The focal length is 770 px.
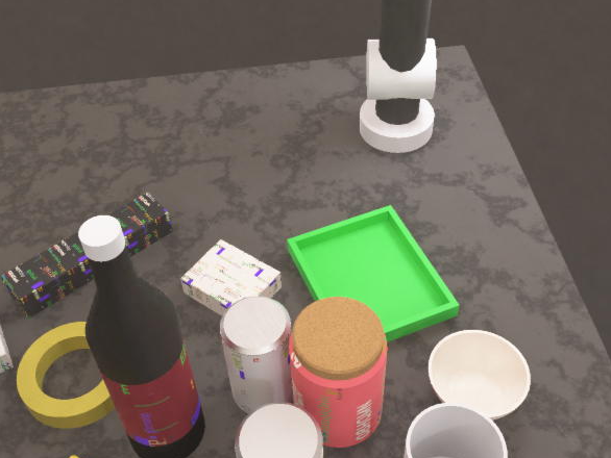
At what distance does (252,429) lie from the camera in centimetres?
65.3

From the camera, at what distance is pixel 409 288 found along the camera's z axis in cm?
88.0

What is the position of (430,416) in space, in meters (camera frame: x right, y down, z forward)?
(0.109, 0.165, 0.678)

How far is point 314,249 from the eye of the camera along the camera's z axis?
0.924 metres

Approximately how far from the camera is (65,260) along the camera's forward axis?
2.890 feet

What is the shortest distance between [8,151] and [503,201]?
0.674m

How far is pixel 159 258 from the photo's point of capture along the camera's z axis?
0.926 meters

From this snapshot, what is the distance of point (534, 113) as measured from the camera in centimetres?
204.4

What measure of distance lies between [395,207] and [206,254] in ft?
0.814

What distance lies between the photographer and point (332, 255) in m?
0.917

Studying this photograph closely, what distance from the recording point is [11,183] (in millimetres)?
1021

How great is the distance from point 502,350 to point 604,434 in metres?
0.123

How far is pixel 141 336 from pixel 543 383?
1.401 ft

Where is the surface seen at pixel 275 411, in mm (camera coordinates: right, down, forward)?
(-26, 157, 664)

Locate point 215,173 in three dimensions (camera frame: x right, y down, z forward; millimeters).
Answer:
(-120, -74, 1022)

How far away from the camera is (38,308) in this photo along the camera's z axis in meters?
0.872
